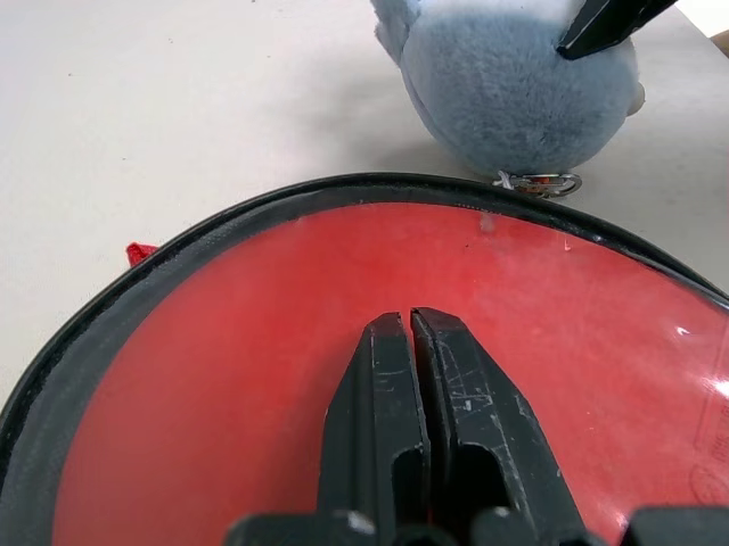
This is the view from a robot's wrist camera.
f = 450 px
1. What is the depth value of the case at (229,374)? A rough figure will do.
11 cm
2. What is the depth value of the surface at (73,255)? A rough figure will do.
17 cm
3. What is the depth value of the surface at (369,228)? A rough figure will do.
14 cm
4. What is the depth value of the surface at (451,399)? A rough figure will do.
7 cm
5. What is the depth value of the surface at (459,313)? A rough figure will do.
12 cm
